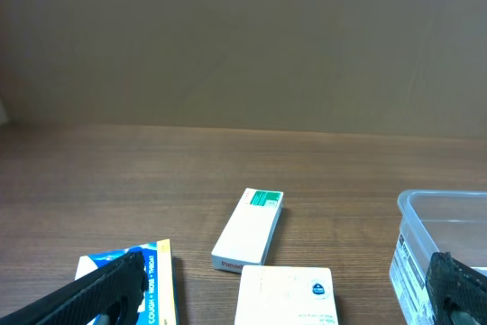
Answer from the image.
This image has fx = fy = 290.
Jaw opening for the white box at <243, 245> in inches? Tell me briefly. Somewhere near 2.1 in.
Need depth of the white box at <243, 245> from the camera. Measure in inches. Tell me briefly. Roughly 11.8 in from the viewpoint.
